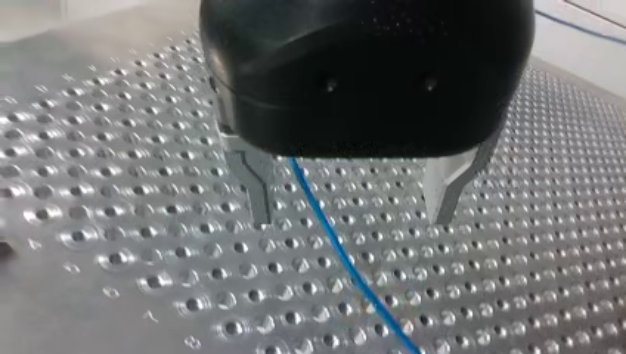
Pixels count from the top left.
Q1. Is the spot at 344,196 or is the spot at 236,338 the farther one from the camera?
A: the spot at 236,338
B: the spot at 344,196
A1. B

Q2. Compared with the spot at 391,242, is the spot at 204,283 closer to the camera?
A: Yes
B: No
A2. A

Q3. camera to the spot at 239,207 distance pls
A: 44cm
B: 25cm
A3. B

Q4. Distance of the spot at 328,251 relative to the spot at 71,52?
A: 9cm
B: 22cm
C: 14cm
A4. B

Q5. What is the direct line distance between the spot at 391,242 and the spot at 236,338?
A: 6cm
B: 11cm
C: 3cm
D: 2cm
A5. B

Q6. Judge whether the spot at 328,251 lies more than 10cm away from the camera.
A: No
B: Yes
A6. B

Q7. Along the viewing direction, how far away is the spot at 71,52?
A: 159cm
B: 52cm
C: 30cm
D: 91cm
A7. C

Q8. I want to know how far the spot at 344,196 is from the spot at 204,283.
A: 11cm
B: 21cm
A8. A

